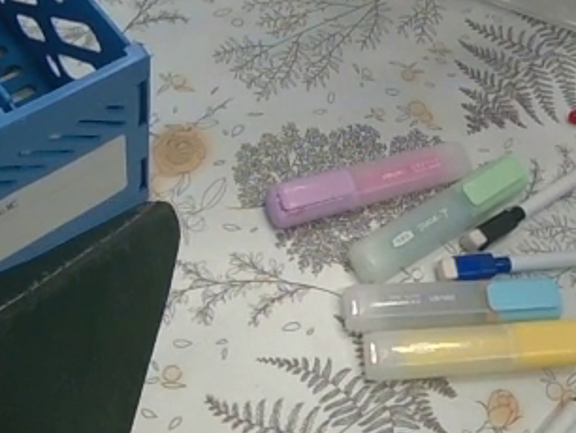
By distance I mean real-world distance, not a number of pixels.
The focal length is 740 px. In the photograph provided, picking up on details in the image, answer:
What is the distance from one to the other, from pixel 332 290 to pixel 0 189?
0.548 feet

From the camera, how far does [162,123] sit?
406 mm

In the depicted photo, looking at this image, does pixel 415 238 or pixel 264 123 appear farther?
pixel 264 123

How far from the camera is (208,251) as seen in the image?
382 millimetres

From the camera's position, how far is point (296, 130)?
417 millimetres

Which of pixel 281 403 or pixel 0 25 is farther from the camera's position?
pixel 0 25

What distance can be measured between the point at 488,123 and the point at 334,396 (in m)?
0.19

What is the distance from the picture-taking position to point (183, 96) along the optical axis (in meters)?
0.41

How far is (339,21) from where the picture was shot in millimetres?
453

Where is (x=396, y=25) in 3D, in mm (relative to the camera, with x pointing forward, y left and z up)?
(460, -69, 122)

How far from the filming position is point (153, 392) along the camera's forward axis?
1.153 feet

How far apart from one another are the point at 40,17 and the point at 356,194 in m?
0.17

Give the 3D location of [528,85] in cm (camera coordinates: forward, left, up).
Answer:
(45.8, -15.5, 8.4)

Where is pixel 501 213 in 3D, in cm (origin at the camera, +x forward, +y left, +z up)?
(40.4, -12.0, 0.1)

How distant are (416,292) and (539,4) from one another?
0.22m

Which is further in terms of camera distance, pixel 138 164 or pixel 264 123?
pixel 264 123

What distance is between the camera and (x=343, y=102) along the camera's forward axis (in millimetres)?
429

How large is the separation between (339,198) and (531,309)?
0.12 meters

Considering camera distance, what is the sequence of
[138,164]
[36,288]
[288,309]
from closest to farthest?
[36,288]
[138,164]
[288,309]

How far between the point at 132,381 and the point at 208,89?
300 millimetres

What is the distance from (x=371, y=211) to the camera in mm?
404

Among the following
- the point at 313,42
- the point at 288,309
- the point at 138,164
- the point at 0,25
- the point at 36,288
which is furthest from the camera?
the point at 313,42

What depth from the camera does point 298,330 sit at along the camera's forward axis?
14.64 inches
